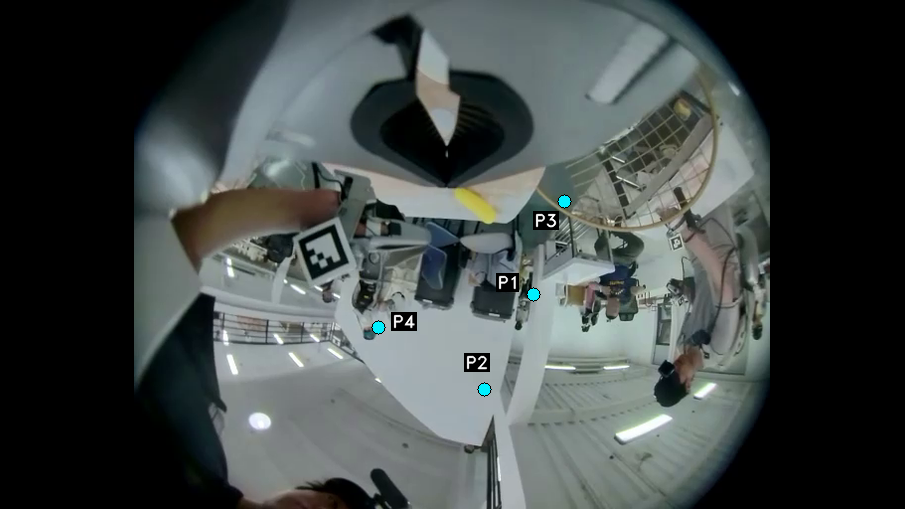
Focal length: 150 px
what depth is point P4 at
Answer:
2.84 m
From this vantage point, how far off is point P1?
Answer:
1.75 m
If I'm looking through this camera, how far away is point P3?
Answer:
1.10 m
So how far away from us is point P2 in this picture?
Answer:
2.09 m
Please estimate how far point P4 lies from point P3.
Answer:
3.64 m
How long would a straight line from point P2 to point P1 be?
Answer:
1.88 m
